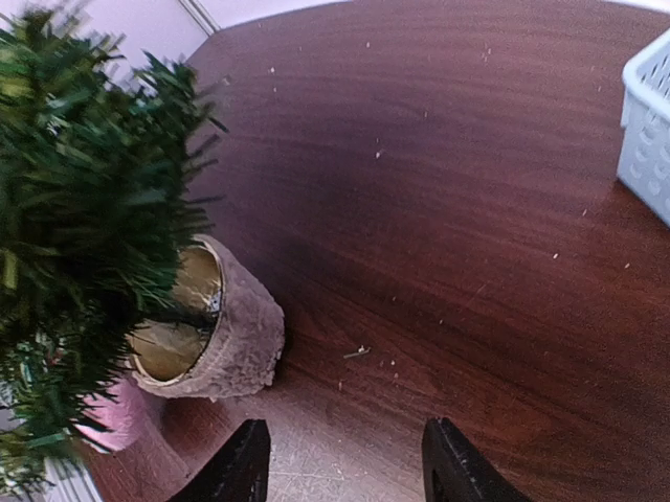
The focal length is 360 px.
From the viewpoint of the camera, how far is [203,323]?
0.215m

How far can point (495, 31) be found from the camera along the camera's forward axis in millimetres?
288

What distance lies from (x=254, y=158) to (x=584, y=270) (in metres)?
0.304

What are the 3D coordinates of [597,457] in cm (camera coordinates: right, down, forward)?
(12.9, 10.5, 12.4)

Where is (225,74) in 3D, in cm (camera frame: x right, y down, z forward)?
(-18.1, -27.5, 49.6)

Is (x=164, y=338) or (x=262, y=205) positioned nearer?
(x=164, y=338)

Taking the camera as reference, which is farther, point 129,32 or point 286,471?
point 129,32

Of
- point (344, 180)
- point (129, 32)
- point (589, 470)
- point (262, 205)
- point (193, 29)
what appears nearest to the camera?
point (589, 470)

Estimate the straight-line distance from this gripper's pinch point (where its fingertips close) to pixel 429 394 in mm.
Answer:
103

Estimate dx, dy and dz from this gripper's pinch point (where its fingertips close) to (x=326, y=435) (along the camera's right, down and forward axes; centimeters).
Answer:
(-1.0, 5.8, 10.0)

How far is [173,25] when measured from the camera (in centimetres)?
64.1

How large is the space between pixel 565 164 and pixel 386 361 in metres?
0.174

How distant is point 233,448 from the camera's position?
75 millimetres

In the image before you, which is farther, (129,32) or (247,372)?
(129,32)

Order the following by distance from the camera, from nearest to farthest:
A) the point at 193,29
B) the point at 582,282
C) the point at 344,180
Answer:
the point at 582,282 < the point at 344,180 < the point at 193,29

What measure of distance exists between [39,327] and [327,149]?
25.8cm

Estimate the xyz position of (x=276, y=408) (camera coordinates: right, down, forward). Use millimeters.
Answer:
(-41, 105, 214)

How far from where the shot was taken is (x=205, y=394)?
0.188 metres

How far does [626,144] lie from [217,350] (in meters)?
0.252

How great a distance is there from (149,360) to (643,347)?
0.291 metres

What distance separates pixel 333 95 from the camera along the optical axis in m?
0.338

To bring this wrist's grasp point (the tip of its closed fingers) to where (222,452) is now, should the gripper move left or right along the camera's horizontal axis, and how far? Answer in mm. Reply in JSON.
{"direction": "left", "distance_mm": 30}

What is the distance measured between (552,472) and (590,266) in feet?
0.378

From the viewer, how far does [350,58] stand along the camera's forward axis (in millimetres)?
361

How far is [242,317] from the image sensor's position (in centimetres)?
18.9

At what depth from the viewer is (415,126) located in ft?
0.893

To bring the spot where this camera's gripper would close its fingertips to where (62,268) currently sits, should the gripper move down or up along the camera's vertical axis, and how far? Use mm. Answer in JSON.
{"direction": "up", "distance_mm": 48}
